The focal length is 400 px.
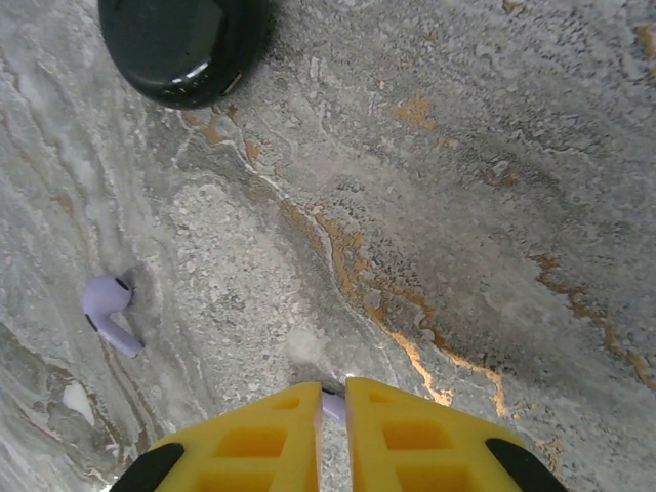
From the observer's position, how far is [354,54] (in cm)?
9.9

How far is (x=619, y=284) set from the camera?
0.084m

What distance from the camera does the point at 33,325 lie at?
18.4cm

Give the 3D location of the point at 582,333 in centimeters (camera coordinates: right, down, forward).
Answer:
(5.7, 2.0, 8.9)

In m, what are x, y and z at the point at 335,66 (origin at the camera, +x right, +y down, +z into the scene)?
(0.001, -0.046, 0.101)

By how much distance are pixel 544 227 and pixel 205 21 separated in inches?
3.60

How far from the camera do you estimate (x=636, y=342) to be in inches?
3.34

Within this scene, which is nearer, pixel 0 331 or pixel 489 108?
pixel 489 108

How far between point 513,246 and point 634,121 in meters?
0.033

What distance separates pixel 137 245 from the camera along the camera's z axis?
14.5 centimetres

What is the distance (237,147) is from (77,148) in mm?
74

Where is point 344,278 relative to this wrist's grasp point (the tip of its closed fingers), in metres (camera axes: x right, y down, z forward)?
(0.003, -0.027, 0.018)

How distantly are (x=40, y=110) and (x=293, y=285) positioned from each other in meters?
0.124

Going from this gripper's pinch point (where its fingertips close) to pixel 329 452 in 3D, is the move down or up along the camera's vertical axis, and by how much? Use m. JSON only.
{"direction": "down", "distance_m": 0.030}

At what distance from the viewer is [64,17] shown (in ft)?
0.454

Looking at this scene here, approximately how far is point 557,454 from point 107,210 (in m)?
0.161

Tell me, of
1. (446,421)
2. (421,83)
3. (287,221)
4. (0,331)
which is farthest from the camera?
(0,331)

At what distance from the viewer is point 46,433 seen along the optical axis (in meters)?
0.197

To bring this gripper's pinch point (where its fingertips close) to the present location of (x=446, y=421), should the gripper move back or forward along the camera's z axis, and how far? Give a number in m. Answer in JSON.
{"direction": "back", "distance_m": 0.024}

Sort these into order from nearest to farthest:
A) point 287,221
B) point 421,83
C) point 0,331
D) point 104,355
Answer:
point 421,83, point 287,221, point 104,355, point 0,331

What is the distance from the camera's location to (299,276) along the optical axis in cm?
11.8

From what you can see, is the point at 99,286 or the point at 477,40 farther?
the point at 99,286

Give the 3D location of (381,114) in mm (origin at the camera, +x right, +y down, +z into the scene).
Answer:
(13, -32, 99)

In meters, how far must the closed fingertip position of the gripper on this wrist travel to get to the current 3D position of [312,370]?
0.030

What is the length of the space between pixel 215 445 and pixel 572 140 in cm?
9.0

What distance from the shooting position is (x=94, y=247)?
0.155m

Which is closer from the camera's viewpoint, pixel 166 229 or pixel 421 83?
pixel 421 83
